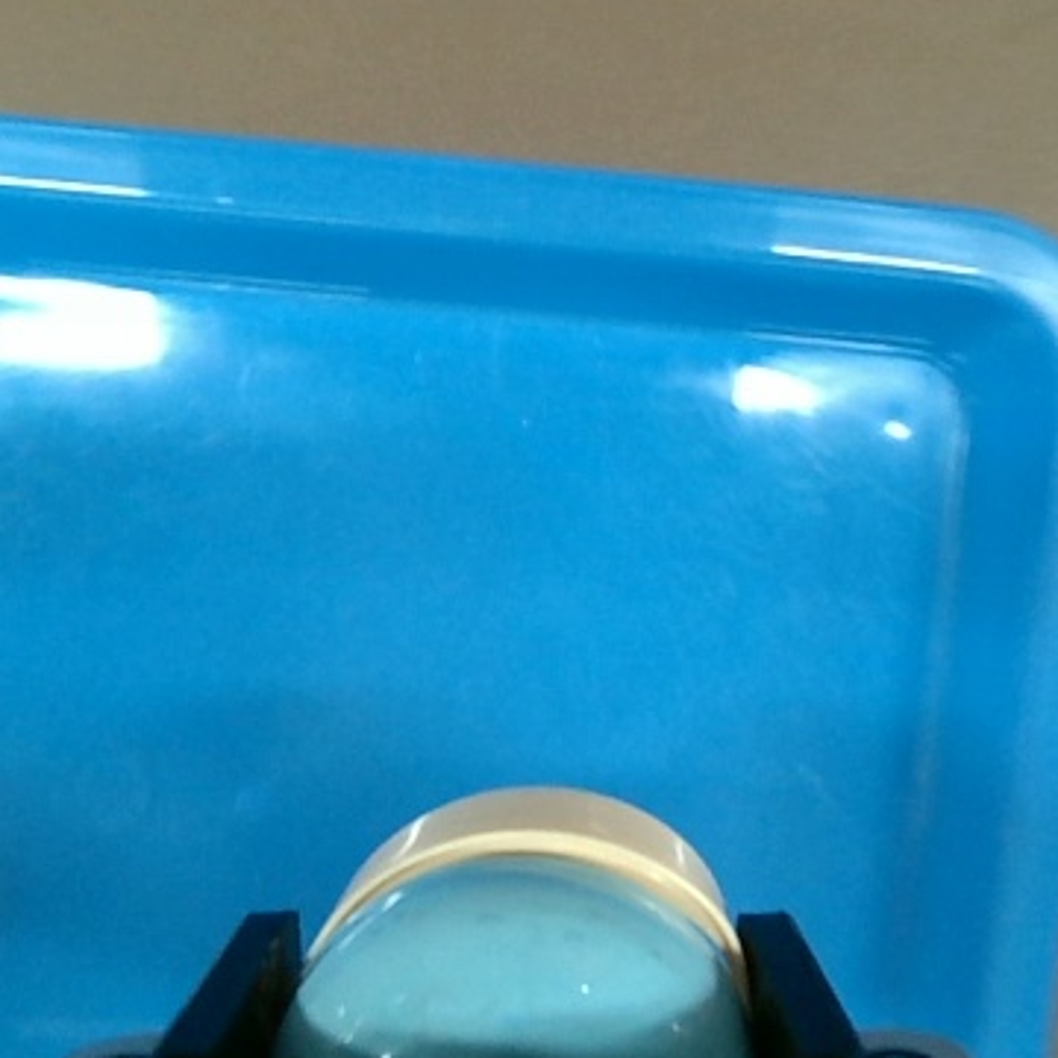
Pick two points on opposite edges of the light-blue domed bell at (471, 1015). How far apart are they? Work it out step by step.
Physical size ~ 5.2 cm
Edges: (289, 1015), (750, 1015)
Apparent size = 750 - 289 = 461 px
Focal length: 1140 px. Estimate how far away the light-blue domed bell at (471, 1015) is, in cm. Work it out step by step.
Depth = focal length * physical size / apparent size = 1140 * 5.2 / 461 = 12.9 cm
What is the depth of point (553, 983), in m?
0.122
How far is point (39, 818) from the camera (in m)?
0.245
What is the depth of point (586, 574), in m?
0.240
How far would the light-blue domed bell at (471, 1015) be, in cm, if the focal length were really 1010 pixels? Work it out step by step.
Depth = focal length * physical size / apparent size = 1010 * 5.2 / 461 = 11.4 cm
